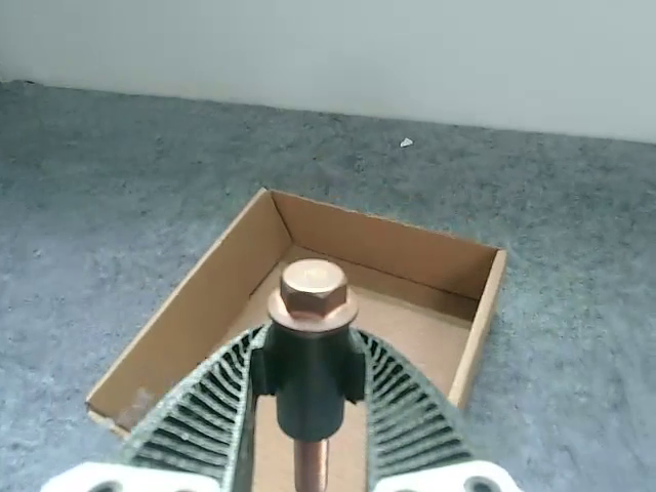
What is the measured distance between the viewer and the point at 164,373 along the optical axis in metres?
0.24

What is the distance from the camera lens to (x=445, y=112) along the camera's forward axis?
1.280 ft

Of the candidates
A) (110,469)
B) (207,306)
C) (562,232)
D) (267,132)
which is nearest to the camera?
(110,469)

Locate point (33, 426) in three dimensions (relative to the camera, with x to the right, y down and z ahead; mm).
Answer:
(-176, 104, 266)

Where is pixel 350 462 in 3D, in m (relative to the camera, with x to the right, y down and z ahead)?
(0.005, 0.105, 0.225)

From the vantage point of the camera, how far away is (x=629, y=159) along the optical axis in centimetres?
33.4

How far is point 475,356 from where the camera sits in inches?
8.10

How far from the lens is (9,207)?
0.41m

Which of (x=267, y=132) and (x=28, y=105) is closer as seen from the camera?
(x=267, y=132)

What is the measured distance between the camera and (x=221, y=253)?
26.8cm

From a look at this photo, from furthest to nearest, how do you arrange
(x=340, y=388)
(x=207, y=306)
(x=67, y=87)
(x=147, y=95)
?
1. (x=67, y=87)
2. (x=147, y=95)
3. (x=207, y=306)
4. (x=340, y=388)

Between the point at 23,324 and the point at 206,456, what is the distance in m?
0.31

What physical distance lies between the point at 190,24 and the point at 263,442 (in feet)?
1.20

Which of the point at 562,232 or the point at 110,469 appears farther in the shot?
the point at 562,232

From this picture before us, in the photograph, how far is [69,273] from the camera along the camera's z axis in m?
0.34

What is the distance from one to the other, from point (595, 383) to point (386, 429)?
0.19m

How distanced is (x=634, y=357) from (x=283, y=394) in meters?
0.21

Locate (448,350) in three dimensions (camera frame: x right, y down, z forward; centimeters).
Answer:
(6.0, 5.7, 25.6)

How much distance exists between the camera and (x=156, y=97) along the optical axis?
0.50 m

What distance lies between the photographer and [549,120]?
1.190 feet

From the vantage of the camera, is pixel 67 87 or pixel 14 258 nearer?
pixel 14 258

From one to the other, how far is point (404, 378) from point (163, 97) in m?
0.49
